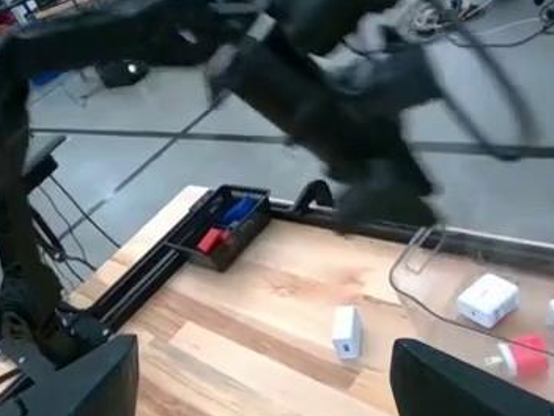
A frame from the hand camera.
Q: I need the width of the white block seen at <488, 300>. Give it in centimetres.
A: 5.5 cm
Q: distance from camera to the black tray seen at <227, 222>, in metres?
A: 0.824 m
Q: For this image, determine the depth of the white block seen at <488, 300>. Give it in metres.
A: 0.523 m
